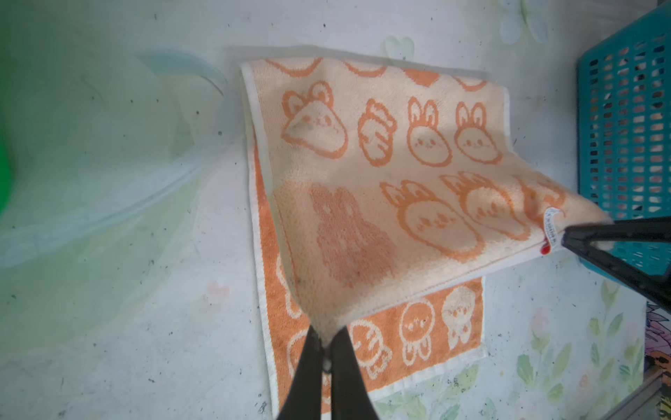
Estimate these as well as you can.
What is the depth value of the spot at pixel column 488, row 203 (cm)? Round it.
17 cm

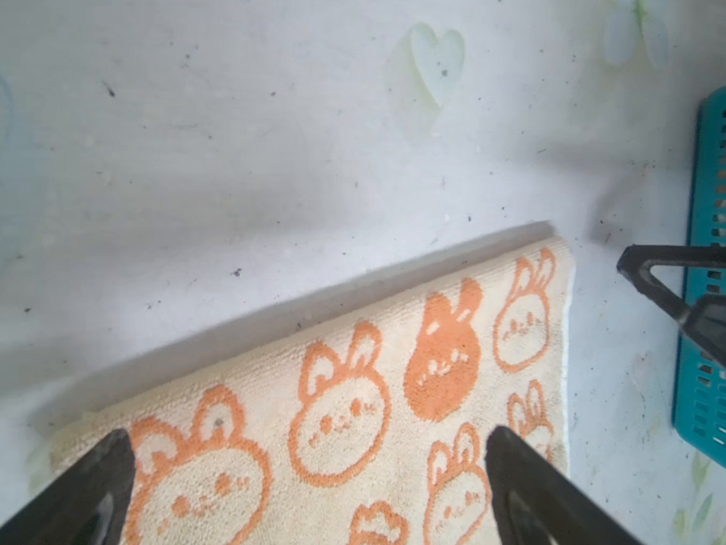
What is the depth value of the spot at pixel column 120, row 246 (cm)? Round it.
10 cm

